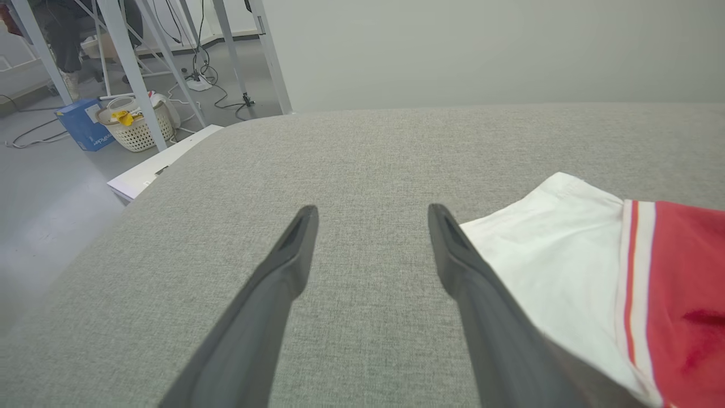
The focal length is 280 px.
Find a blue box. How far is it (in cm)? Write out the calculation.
Pixel: (89, 132)
Endpoints: (75, 102), (96, 150)
Span in the image = √((96 - 75)² + (150 - 102)²) = 52 px
True span ≈ 19.9 cm
Distance from the camera = focal length · true span / span in the image = 280 · 19.9 / 52 = 107.2 cm
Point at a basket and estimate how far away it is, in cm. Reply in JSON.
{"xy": [132, 135], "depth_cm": 99.6}
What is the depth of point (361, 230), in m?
0.198
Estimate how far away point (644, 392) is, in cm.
11.1
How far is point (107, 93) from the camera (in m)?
1.594
